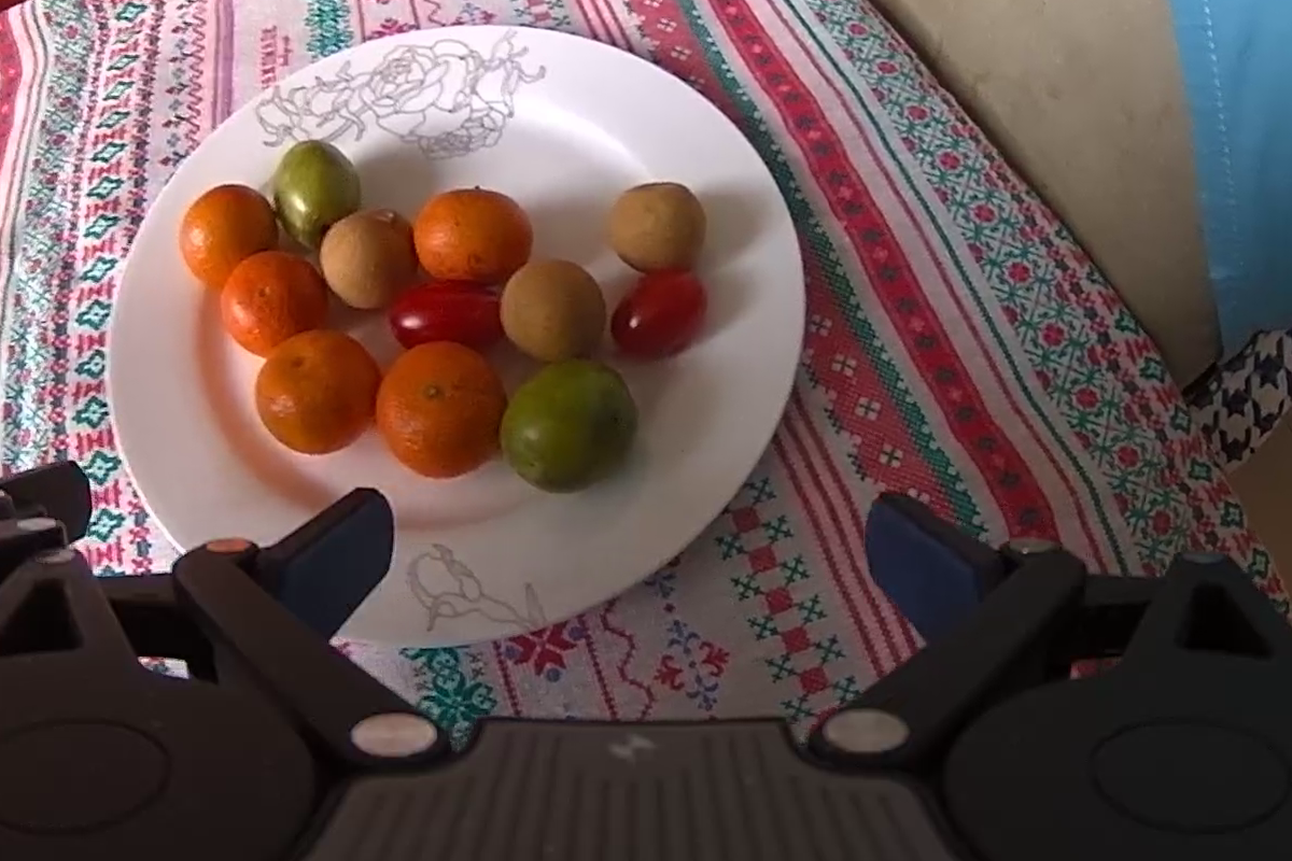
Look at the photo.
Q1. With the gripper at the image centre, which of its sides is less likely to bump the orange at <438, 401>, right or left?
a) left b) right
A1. b)

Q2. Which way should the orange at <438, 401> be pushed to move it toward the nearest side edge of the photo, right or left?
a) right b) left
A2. b)

